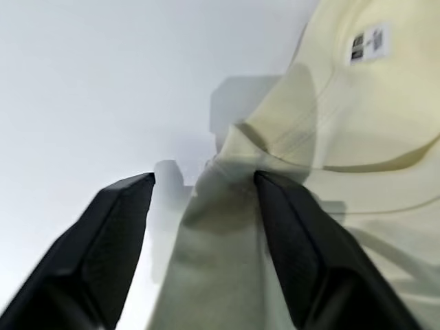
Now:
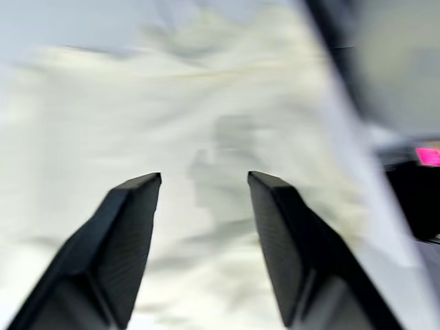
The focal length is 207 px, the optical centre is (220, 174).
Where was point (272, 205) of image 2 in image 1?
on the gripper
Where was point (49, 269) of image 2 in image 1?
on the gripper
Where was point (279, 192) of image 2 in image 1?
on the gripper
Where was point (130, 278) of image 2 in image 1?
on the gripper
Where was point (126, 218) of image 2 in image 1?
on the gripper
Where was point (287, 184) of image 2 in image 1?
on the gripper
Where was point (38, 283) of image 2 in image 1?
on the gripper
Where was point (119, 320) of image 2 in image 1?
on the gripper
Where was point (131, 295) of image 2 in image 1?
on the gripper
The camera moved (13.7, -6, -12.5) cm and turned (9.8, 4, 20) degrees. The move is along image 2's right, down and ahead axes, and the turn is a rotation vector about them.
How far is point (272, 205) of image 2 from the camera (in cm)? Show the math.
In image 1: it moves with the camera, so can't triangulate
Estimated depth ≈ 7.0 cm
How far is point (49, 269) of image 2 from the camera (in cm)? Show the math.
In image 1: it moves with the camera, so can't triangulate
Estimated depth ≈ 5.6 cm
